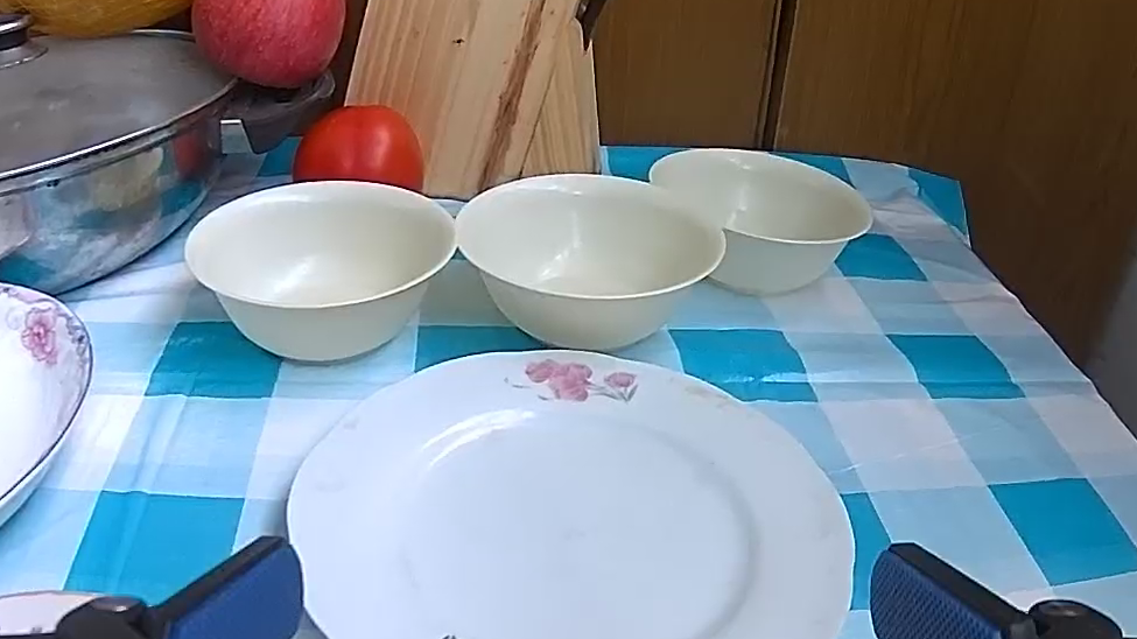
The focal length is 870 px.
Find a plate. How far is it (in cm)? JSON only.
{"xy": [562, 555], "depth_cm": 26.3}
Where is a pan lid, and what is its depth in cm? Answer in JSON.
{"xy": [25, 103], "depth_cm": 33.1}
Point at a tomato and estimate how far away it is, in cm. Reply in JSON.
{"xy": [355, 139], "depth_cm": 41.8}
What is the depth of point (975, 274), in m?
0.482
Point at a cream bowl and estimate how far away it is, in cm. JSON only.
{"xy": [322, 271], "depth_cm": 38.4}
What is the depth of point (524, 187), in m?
0.405
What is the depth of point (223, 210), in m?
0.360
